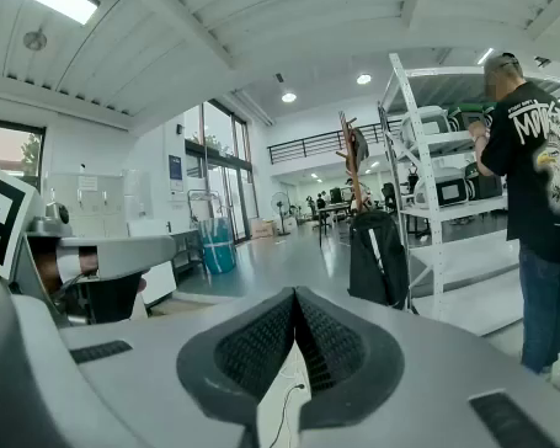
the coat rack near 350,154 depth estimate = 0.98 meters.
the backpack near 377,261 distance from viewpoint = 0.88 meters.
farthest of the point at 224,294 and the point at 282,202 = The point at 282,202.
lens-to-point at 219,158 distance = 4.65 meters.
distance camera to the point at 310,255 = 3.30 meters.
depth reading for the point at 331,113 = 4.96 meters.
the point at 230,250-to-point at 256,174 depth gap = 2.39 meters.
